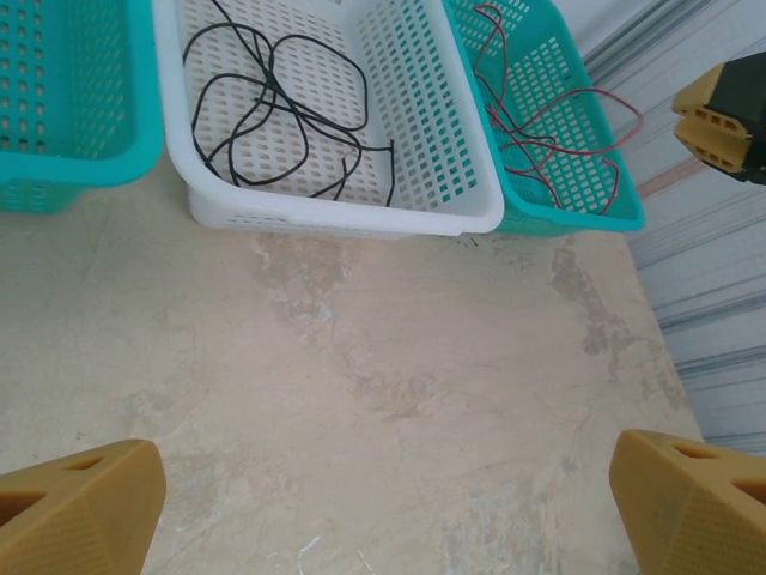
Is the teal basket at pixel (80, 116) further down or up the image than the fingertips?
up
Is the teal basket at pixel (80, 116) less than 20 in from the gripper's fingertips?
yes
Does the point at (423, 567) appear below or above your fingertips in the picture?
below
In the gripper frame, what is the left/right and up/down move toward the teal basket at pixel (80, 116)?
7.6 in left, 1.5 in up
